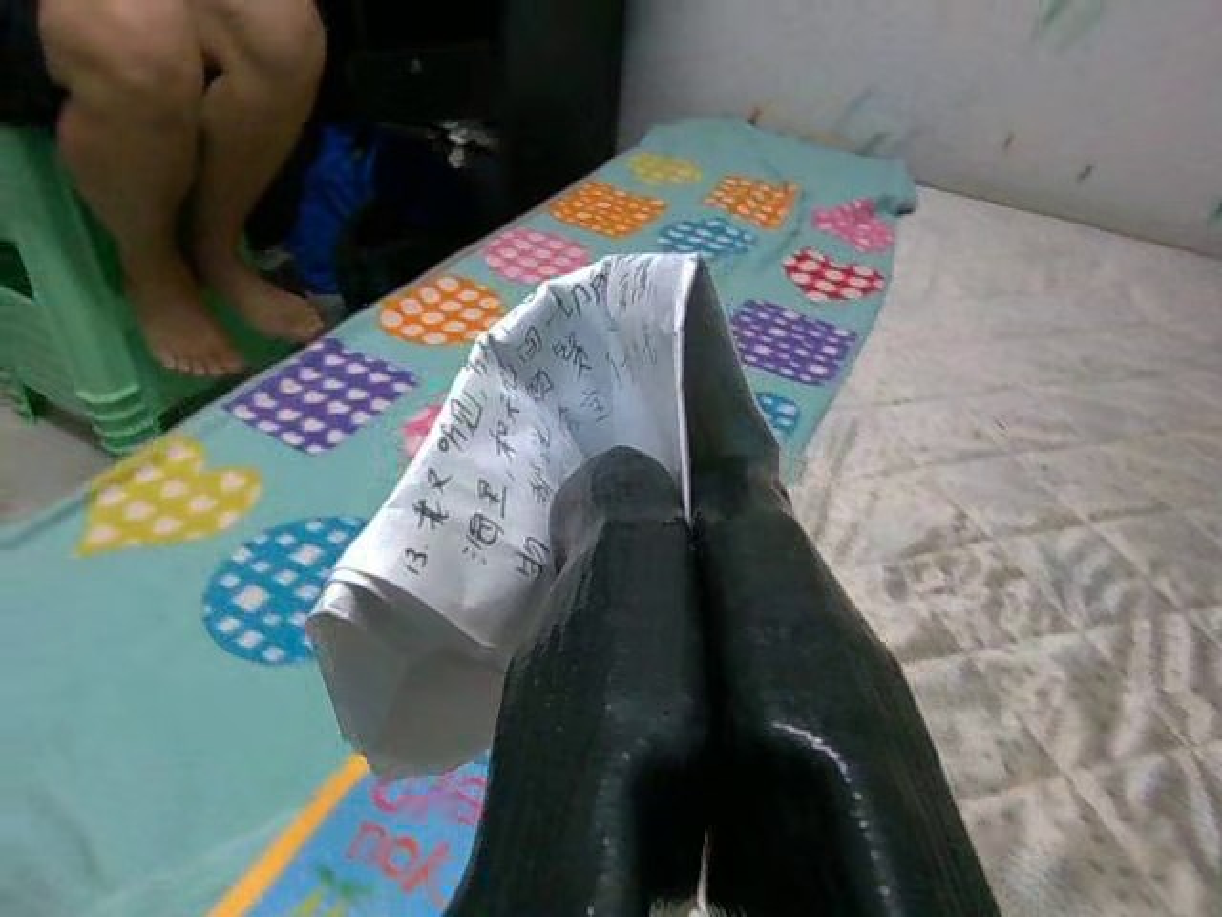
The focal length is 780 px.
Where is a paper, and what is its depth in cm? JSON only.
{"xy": [516, 497], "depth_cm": 10.2}
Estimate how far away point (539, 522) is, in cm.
10.3
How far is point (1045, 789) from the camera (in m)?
0.474
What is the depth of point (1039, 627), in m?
0.570
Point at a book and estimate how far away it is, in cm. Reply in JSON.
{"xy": [411, 820], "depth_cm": 42.3}
